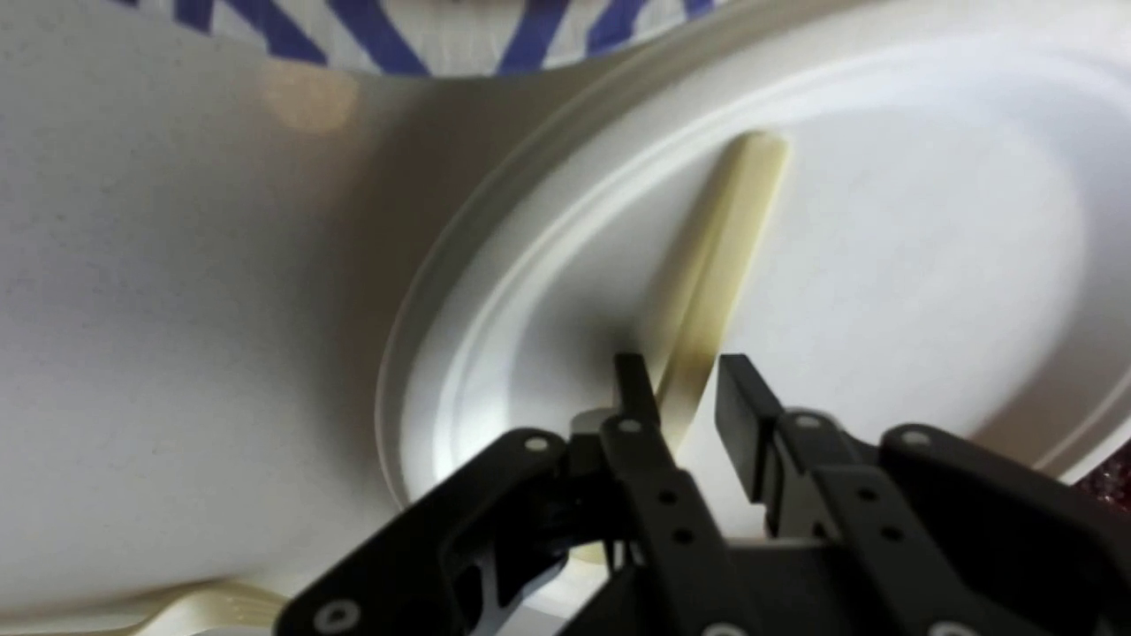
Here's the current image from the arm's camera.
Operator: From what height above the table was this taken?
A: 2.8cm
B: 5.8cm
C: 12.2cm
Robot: C: 12.2cm
